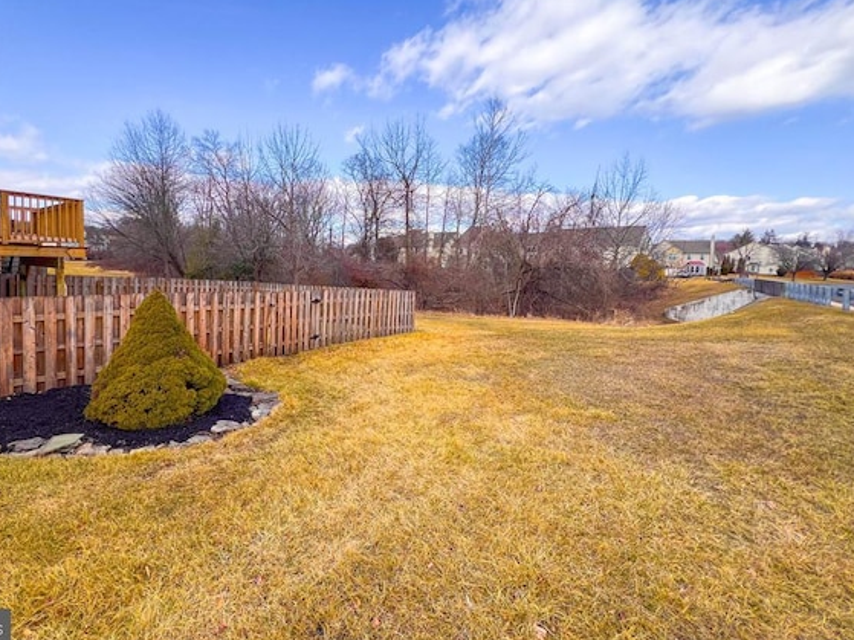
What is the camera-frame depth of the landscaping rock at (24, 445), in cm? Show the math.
Edge pixels: (6, 448), (46, 441)
Real span parallel to the image plane: about 33.1 cm
Span in the image = sqrt((46 - 6)^2 + (448 - 441)^2) = 41 px
Focal length: about 410 px
Distance from the camera = focal length * real span / span in the image = 410 * 33.1 / 41 = 331.0 cm
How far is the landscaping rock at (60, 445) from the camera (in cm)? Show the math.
Edge pixels: (37, 451), (81, 442)
Real span parallel to the image plane: about 36.8 cm
Span in the image = sqrt((81 - 37)^2 + (451 - 442)^2) = 45 px
Distance from the camera = focal length * real span / span in the image = 410 * 36.8 / 45 = 335.3 cm
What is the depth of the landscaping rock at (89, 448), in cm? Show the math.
Edge pixels: (75, 449), (110, 448)
Real span parallel to the image plane: about 28.7 cm
Span in the image = sqrt((110 - 75)^2 + (449 - 448)^2) = 35 px
Distance from the camera = focal length * real span / span in the image = 410 * 28.7 / 35 = 336.2 cm
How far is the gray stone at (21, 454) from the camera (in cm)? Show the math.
Edge pixels: (7, 457), (38, 452)
Real span parallel to the image plane: about 24.4 cm
Span in the image = sqrt((38 - 7)^2 + (457 - 452)^2) = 31 px
Distance from the camera = focal length * real span / span in the image = 410 * 24.4 / 31 = 322.7 cm
